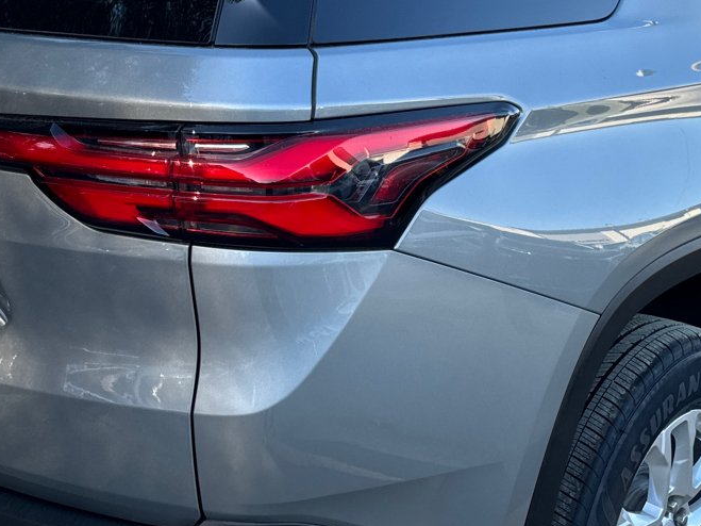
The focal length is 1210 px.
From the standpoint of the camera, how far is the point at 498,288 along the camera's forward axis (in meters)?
1.84

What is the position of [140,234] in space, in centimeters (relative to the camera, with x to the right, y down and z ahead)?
(-29, -4, 170)

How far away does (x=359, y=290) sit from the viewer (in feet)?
5.60

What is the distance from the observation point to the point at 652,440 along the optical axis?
2.23 metres

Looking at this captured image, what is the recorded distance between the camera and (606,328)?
205 centimetres

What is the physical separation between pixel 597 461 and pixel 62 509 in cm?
90

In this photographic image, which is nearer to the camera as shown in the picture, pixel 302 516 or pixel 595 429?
pixel 302 516

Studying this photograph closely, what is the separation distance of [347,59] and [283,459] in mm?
571

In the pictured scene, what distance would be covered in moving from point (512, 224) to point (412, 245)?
196mm

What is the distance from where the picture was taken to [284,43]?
1.68 metres

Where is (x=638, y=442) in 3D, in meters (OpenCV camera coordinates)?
(0.52, 0.33, 2.18)

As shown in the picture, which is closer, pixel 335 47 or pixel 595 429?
pixel 335 47

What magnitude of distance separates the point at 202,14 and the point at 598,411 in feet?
3.25

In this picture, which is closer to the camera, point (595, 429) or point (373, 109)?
point (373, 109)

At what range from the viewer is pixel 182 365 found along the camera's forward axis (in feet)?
5.60

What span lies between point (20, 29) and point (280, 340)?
63 cm

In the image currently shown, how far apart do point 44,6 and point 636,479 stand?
136cm

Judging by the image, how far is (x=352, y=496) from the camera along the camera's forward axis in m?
1.78

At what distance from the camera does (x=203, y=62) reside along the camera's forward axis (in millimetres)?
1656

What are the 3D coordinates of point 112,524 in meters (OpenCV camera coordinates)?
(-0.35, 0.39, 1.81)

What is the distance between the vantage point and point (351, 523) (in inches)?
70.7
